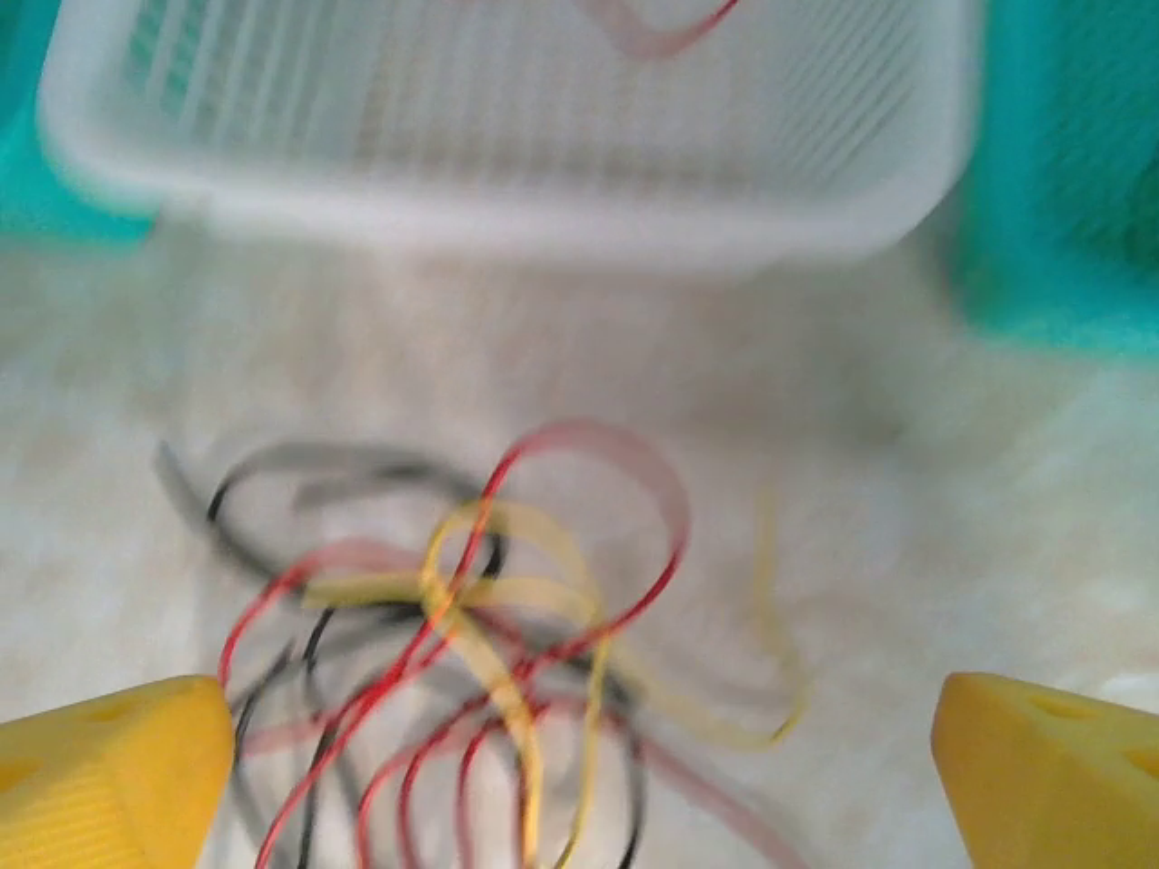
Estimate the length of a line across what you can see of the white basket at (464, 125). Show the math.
Real size ≈ 25.2 cm
Edge pixels: (47, 134), (966, 134)
Size in the image = 966 - 47 = 919 px
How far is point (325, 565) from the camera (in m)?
0.276
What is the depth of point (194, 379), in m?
0.298
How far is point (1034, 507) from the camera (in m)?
0.261
